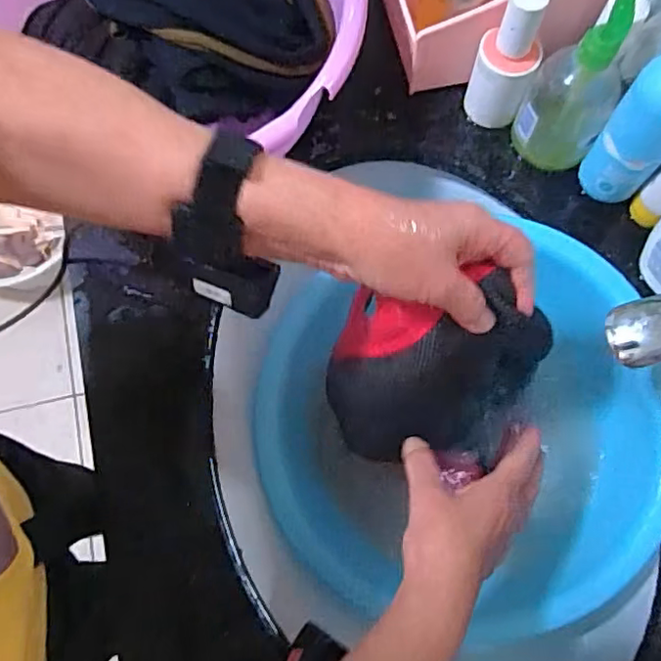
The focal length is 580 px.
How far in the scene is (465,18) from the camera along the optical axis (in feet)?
1.555

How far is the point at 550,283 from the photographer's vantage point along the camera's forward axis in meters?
0.511

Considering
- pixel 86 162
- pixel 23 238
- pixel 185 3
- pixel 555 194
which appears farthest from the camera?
pixel 23 238

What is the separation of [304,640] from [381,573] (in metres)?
0.118

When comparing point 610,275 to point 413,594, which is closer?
point 413,594

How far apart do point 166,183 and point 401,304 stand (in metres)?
0.146

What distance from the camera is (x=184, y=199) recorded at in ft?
0.926

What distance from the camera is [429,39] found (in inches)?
19.04

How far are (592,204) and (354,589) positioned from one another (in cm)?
39.1

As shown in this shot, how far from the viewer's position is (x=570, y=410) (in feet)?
1.672

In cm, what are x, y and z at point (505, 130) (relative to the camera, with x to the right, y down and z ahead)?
(16.0, -18.1, 53.5)

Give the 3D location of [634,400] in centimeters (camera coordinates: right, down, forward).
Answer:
(25.0, 5.8, 46.7)

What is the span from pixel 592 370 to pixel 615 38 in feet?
0.839

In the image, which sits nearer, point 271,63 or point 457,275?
point 457,275

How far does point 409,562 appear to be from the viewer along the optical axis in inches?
13.38

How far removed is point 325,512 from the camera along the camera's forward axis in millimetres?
483

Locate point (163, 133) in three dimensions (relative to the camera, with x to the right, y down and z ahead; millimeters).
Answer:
(-76, -90, 277)

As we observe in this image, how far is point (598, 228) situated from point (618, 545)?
10.82 inches

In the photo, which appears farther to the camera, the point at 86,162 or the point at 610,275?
the point at 610,275

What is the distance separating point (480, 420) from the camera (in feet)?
1.630

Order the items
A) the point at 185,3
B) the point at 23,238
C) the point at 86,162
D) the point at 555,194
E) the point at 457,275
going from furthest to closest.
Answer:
the point at 23,238, the point at 555,194, the point at 185,3, the point at 457,275, the point at 86,162

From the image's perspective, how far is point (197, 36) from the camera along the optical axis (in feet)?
1.446
